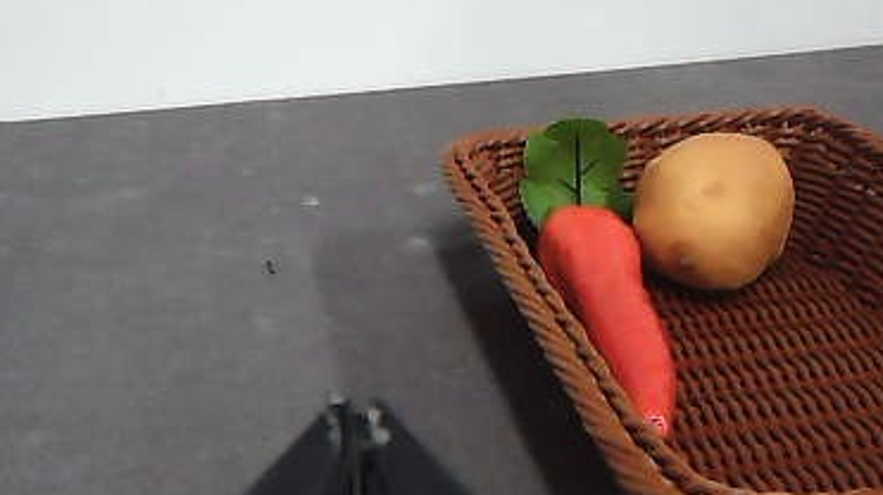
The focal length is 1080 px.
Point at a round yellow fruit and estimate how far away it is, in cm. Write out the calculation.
Location: (715, 193)
Opposite edges: (636, 211), (791, 211)
Apparent size = 791 - 636 = 155 px
Actual size ≈ 6.2 cm
Distance = focal length * actual size / apparent size = 1080 * 6.2 / 155 = 43.2 cm
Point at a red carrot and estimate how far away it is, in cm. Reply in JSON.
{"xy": [589, 246], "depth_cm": 43.4}
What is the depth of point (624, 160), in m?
0.48
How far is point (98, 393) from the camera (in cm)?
43.6
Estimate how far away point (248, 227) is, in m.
0.58
